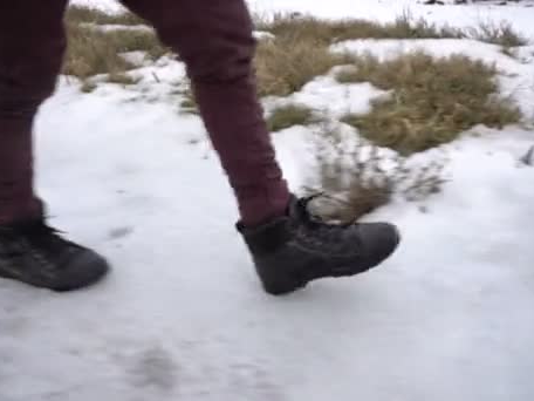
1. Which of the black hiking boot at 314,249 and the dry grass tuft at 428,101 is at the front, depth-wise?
black hiking boot
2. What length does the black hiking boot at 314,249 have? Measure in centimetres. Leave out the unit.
26
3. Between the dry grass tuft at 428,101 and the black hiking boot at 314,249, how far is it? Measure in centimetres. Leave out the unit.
109
